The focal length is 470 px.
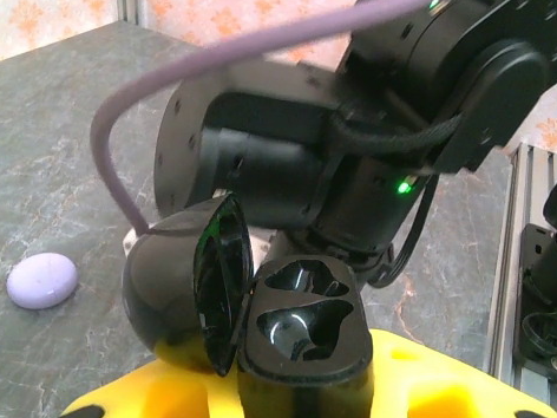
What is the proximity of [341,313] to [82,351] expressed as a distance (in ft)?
1.063

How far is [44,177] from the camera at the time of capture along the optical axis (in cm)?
48.7

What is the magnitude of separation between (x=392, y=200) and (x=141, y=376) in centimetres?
15.7

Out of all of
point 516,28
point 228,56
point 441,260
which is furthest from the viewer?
point 441,260

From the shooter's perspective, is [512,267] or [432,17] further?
[512,267]

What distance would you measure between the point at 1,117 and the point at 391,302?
49.1 cm

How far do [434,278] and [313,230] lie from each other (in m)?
0.272

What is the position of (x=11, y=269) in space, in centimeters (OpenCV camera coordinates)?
(-22.1, 5.0, 39.6)

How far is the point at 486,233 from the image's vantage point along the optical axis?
1.690 ft

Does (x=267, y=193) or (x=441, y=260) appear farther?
(x=441, y=260)

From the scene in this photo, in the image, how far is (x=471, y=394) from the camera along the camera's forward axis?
0.065m

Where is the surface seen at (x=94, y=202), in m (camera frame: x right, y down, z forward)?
(-0.182, -0.007, 0.469)

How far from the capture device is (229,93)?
0.156 metres

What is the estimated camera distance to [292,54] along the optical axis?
780 mm

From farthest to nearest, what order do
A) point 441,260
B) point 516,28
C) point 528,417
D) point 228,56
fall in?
point 441,260 > point 516,28 > point 228,56 > point 528,417

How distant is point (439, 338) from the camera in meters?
0.400

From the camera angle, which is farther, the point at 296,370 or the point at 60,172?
the point at 60,172

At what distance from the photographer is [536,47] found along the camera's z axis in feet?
0.552

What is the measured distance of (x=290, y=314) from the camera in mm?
76

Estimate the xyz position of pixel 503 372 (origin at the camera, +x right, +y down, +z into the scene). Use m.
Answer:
(0.186, 0.135, 0.379)

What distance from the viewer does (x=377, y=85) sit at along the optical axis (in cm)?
20.4

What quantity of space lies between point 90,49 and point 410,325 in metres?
0.630

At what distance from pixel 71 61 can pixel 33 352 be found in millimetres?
484
